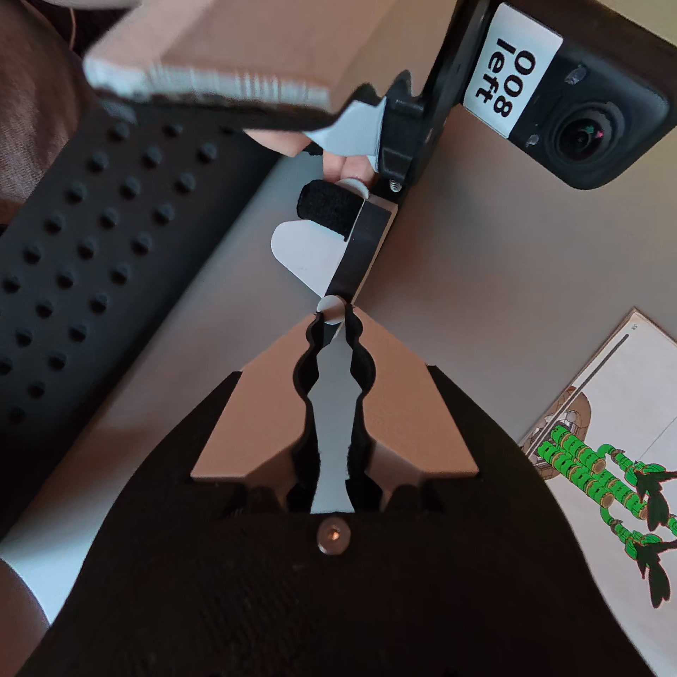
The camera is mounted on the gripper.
[INFO] measured depth of the open instruction booklet at column 622, row 421: 19.0cm.
[INFO] measured depth of the black perforated panel at column 91, row 238: 16.6cm.
[INFO] measured depth of the spot at column 508, row 1: 10.6cm.
[INFO] measured depth of the spot at column 150, row 254: 16.7cm.
